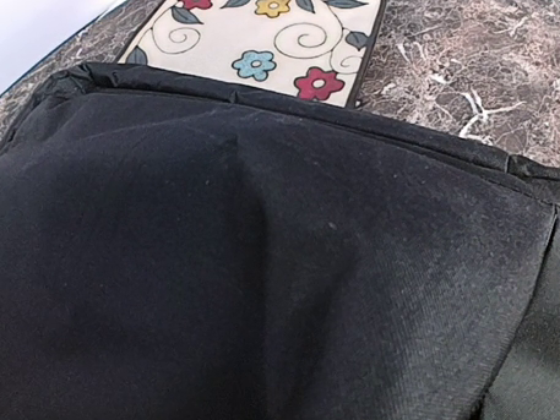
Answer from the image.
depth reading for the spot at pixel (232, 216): 15.7cm.
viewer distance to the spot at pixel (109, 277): 15.7cm.
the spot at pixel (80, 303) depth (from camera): 15.5cm.
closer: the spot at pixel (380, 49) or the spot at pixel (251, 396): The spot at pixel (251, 396).
